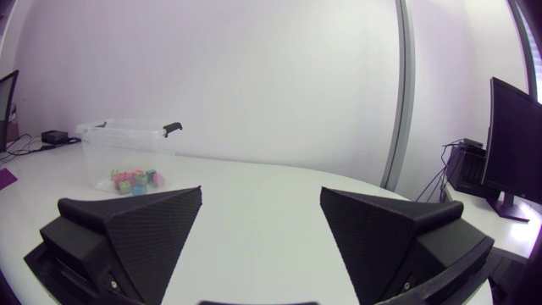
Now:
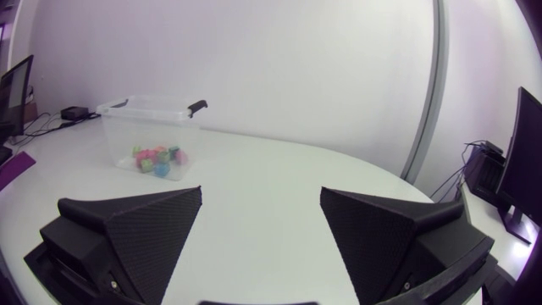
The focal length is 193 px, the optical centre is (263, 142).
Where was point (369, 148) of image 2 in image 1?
[345, 163]
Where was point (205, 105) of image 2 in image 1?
[179, 127]
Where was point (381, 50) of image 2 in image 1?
[350, 66]
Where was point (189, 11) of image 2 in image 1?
[165, 37]
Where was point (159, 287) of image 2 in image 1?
on the gripper
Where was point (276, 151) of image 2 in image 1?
[252, 172]
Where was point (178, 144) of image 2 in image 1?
[154, 167]
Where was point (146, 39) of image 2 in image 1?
[124, 64]
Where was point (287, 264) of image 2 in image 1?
[271, 277]
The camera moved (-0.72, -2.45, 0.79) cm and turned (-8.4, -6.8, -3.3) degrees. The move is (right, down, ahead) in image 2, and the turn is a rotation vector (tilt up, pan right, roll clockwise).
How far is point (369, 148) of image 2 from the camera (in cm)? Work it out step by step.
Same point in image 1: (345, 163)
Lens distortion: too large to triangulate
Depth ~ 78.9 cm
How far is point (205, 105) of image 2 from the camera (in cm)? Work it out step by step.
Same point in image 1: (179, 127)
Lens distortion: too large to triangulate
Depth ~ 47.7 cm
